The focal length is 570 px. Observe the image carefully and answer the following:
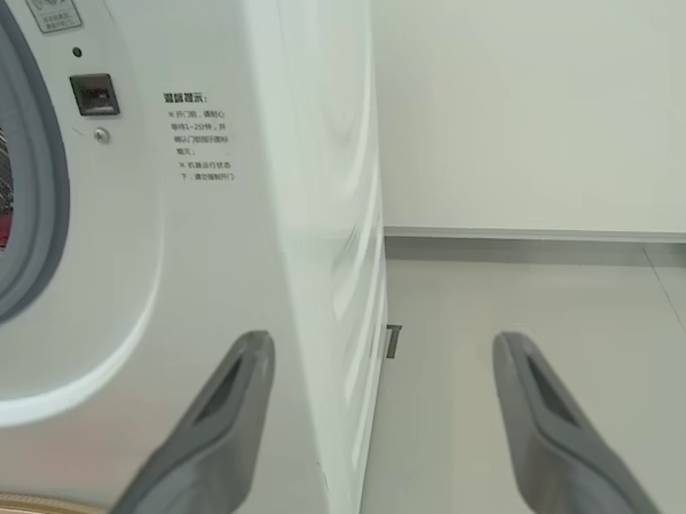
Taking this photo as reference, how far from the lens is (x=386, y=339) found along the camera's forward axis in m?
0.853

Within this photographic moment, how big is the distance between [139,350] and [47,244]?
8.5 cm

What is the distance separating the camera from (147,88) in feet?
0.935

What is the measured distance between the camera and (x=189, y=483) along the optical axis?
0.072m

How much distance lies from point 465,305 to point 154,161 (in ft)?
2.279

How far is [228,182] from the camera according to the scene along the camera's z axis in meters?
0.302

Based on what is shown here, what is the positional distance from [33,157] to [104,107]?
0.185 ft

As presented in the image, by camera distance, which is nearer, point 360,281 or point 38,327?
point 38,327

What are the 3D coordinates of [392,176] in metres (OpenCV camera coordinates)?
(0.080, -0.130, 0.946)

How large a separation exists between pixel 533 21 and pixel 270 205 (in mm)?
653

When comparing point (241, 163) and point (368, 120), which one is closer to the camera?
point (241, 163)

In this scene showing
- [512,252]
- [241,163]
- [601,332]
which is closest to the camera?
[241,163]

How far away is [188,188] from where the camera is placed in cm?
30.5

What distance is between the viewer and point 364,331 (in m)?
0.633

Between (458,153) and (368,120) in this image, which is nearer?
(368,120)

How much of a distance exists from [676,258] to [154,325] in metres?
0.964

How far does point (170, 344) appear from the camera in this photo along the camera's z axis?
35.8 cm

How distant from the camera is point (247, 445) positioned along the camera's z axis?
8.8cm

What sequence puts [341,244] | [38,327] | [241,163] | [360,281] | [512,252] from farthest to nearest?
1. [512,252]
2. [360,281]
3. [341,244]
4. [38,327]
5. [241,163]

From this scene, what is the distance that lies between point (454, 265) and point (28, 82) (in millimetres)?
824

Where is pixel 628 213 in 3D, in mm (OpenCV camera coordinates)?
(457, -70, 902)

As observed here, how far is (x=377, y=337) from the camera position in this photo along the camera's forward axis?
74.5 centimetres

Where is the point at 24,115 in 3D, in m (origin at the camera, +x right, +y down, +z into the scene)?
(-0.172, -0.076, 0.318)
